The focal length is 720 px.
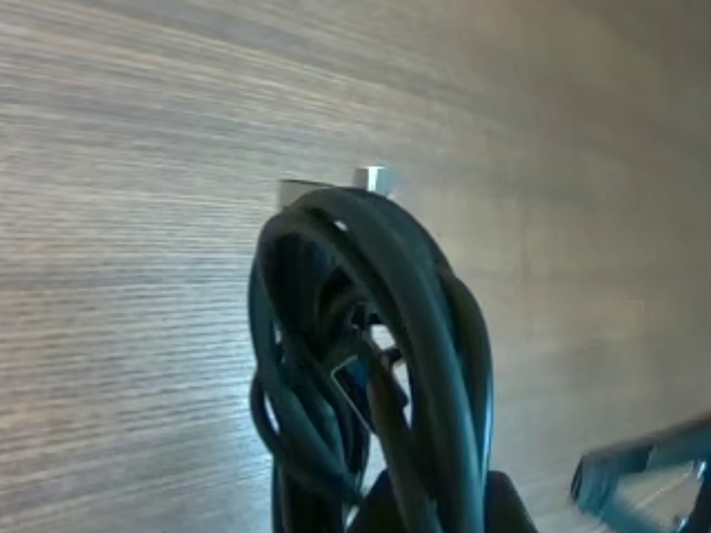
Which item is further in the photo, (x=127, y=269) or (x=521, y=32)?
(x=521, y=32)

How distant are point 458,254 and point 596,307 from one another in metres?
0.151

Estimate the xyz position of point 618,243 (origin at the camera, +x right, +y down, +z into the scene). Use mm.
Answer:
(199, -18, 525)

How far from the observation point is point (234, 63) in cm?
30.7

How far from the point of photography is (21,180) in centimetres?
24.5

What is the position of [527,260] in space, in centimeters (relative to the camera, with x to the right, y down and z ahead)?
(10.7, -0.4, 43.6)

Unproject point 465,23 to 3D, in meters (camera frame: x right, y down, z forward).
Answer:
(0.067, -0.146, 0.424)

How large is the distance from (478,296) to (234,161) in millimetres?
164

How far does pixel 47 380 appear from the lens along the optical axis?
0.798ft

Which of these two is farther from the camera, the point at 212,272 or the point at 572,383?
the point at 572,383

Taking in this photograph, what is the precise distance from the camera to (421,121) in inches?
15.16

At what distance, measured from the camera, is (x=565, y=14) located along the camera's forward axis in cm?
51.2

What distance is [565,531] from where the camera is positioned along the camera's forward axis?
0.428 m

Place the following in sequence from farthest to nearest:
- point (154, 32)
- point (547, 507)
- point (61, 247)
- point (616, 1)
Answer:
point (616, 1) > point (547, 507) > point (154, 32) > point (61, 247)

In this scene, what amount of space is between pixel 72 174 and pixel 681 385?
49.6cm

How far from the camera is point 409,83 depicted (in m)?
0.383

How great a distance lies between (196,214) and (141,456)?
0.091 meters

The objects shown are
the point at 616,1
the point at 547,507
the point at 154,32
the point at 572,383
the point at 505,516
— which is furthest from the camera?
the point at 616,1

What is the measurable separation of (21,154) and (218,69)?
8.8cm

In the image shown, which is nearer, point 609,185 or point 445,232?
point 445,232

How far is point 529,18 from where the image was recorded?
1.563 ft

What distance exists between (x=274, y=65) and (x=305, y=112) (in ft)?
0.079

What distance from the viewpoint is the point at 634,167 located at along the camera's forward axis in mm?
561
